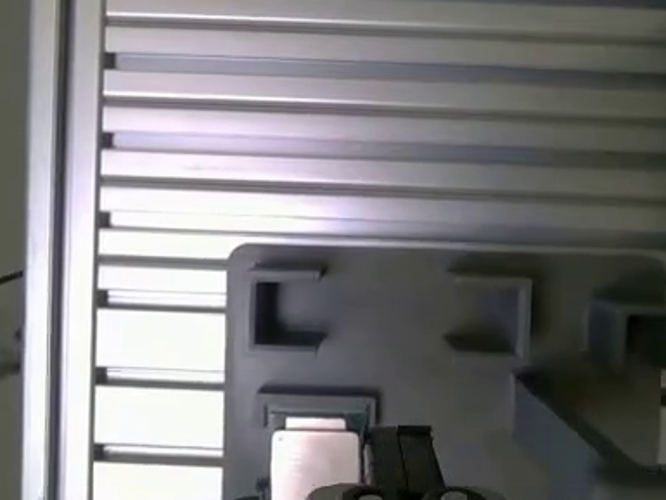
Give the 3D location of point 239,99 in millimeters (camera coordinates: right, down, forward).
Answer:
(-47, -75, 343)

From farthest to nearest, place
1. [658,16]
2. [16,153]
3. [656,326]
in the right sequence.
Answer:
[16,153] > [658,16] > [656,326]

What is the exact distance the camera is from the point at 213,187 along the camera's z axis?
0.34 meters

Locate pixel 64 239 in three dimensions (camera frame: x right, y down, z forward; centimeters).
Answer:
(-13.7, -0.5, 35.0)

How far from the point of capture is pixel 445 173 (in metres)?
0.34

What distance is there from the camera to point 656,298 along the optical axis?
33.7 centimetres

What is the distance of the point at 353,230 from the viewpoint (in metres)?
0.34

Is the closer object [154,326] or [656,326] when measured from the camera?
[656,326]

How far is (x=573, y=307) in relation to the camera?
0.34 meters

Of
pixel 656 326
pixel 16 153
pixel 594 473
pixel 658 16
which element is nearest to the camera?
pixel 594 473

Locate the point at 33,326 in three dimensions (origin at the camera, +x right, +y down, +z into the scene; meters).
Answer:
(-0.152, 0.039, 0.348)

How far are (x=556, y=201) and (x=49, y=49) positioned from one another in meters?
0.27

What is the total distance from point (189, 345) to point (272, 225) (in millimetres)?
74

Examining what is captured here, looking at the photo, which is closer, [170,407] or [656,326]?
[656,326]

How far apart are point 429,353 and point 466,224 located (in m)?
0.07

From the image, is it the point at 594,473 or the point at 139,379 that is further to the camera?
the point at 139,379

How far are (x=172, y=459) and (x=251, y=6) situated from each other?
0.23 m

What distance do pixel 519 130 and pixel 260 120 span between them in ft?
0.43

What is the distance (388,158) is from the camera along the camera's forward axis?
34.3 cm

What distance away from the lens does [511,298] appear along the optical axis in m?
0.31

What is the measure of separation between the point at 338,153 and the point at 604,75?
0.14 metres

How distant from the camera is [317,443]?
0.33 metres

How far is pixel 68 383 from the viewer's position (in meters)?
0.35
